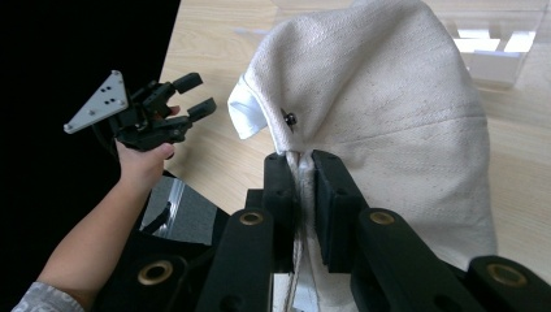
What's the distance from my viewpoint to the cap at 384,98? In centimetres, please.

15.3 cm.

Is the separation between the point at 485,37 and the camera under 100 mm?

No.

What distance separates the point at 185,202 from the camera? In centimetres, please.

157.6 cm.

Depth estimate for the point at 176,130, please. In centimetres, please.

37.0 cm.

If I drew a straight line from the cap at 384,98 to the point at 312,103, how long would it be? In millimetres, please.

45 mm.

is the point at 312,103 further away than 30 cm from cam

No.

